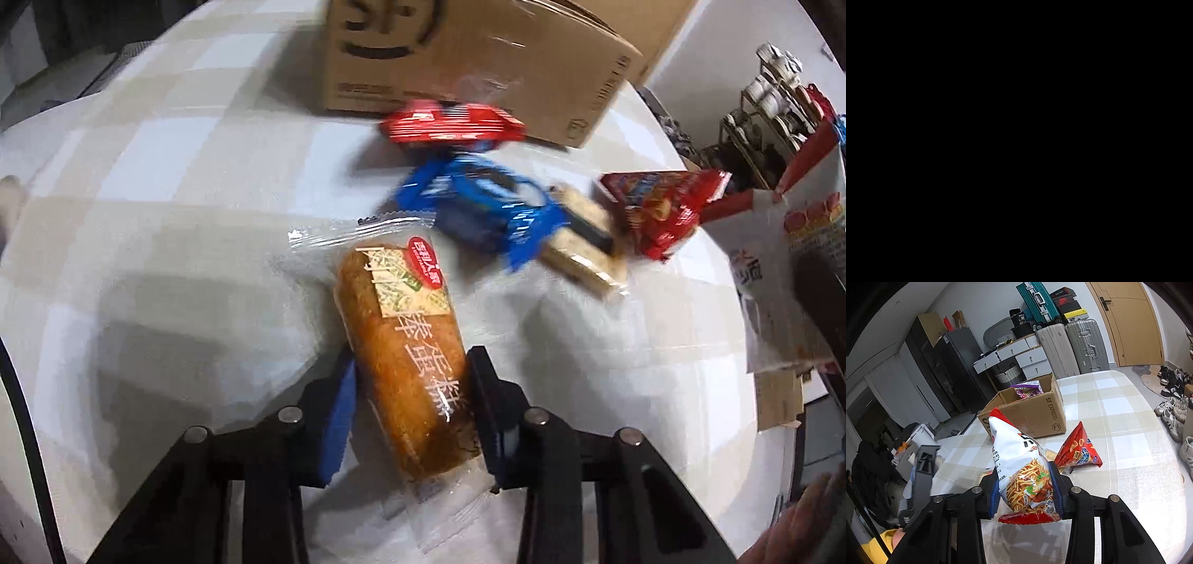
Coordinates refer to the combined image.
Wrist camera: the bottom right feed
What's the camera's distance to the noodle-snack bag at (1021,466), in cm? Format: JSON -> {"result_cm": 10.1}
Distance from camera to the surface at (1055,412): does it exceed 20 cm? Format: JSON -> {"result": true}
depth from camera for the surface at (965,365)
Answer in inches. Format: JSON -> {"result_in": 68.1}
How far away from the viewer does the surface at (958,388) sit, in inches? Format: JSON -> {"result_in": 85.4}
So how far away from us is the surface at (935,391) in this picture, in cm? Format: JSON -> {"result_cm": 244.6}
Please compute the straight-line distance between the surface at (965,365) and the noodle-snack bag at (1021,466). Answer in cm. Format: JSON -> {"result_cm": 215.5}
